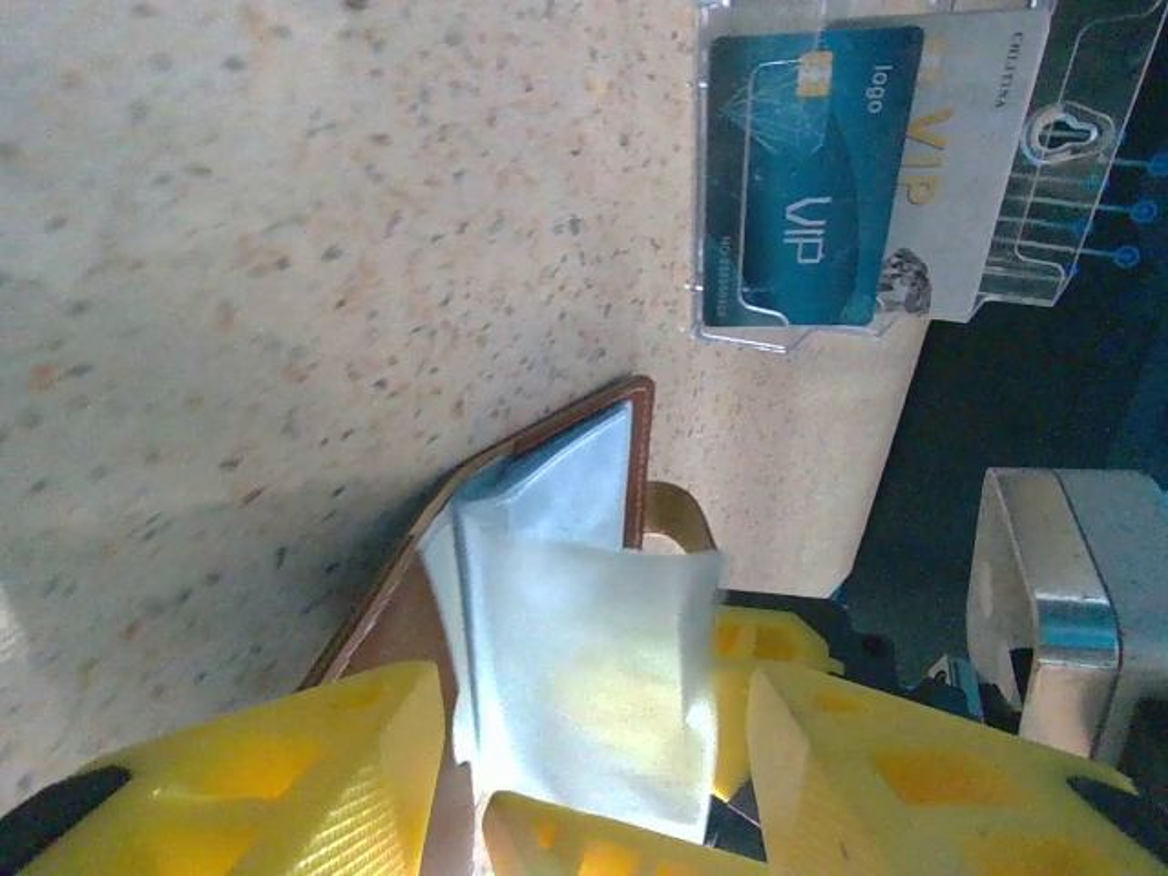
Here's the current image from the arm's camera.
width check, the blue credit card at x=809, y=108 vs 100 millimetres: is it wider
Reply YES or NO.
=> NO
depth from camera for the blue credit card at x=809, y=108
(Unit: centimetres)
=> 19.3
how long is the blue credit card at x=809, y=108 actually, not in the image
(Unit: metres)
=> 0.082
